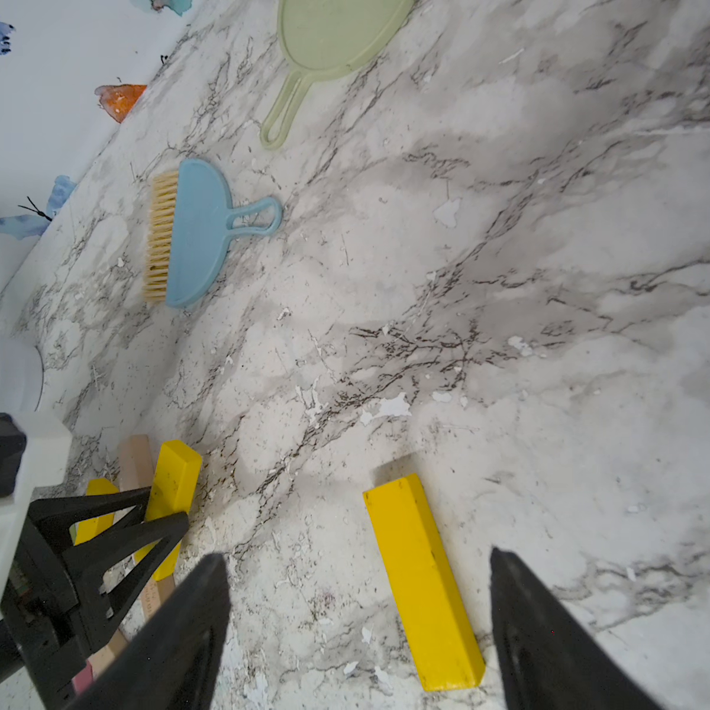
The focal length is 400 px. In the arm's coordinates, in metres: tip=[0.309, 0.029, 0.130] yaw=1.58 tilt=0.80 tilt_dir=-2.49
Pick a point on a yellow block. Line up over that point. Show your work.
Yellow block: pixel (425, 593)
Going straight down, the gripper lands at: (480, 494)
Offset right in the picture ≈ -0.025 m
Offset up in the picture ≈ -0.045 m
Picture right, in the arm's axes = (cos(yaw), sin(yaw)) = (cos(1.58), sin(1.58)) = (-0.009, 1.000)
Picture up, in the arm's axes = (-sin(yaw), cos(yaw)) = (-1.000, -0.009)
Move = offset right × picture right + offset up × picture up = -0.025 × (-0.009, 1.000) + (-0.045) × (-1.000, -0.009) = (0.045, -0.025) m
Target = tip + move = (0.309, 0.029) + (0.045, -0.025) = (0.354, 0.004) m
Length of the move = √(0.045² + (-0.025)²) = 0.051 m
Lined up before the move (within 0.02 m)? 0.051 ≥ 0.02, so no
